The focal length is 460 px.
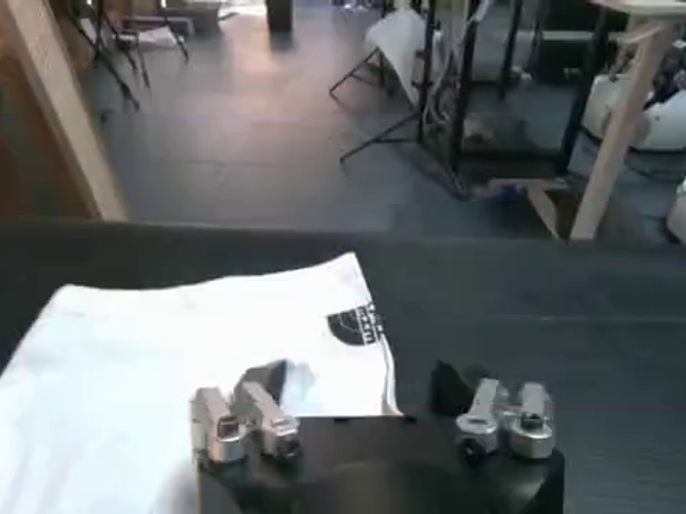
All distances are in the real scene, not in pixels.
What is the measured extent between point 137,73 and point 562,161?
267.1cm

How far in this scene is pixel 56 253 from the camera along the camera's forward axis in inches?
10.62

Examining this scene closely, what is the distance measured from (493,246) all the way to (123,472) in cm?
22.0

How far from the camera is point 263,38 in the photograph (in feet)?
12.137

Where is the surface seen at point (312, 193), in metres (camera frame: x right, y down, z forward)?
(-0.126, -0.257, 1.863)

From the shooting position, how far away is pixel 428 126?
7.391 feet

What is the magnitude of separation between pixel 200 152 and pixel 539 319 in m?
2.164

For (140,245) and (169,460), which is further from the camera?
(140,245)

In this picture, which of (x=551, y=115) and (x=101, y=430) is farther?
(x=551, y=115)

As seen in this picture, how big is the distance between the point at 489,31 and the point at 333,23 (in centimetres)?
137.7

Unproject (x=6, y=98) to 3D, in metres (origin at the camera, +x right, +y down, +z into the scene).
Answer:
(-0.633, -0.297, 0.849)

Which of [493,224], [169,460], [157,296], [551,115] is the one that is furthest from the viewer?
[551,115]

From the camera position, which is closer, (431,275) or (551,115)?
(431,275)

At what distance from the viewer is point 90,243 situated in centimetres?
27.6

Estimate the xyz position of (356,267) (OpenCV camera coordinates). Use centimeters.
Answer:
(0.8, 0.6, 25.5)

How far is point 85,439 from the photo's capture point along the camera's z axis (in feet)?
0.592

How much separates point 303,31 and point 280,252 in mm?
4050

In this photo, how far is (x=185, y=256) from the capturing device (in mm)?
266

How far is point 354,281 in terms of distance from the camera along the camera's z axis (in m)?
0.246

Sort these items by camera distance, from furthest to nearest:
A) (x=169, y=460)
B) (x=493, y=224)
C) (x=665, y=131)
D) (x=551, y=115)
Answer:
(x=551, y=115)
(x=665, y=131)
(x=493, y=224)
(x=169, y=460)

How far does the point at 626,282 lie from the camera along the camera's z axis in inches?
9.72

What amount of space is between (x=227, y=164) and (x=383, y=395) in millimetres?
2028

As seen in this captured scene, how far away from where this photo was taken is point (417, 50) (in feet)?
9.056
